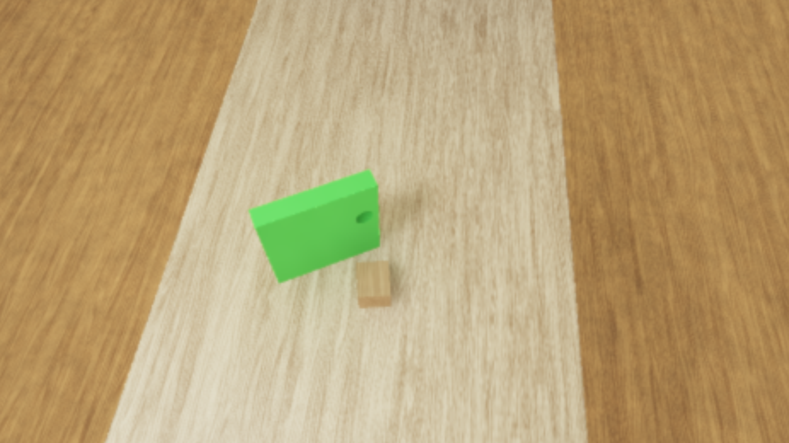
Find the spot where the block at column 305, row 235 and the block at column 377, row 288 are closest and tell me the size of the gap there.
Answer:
2.9 cm
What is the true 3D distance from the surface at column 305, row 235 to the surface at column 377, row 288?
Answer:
11.9 cm
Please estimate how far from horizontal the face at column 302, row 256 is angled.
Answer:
90 deg
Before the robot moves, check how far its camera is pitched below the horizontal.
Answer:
58 deg
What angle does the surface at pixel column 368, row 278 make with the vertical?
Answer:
90 deg
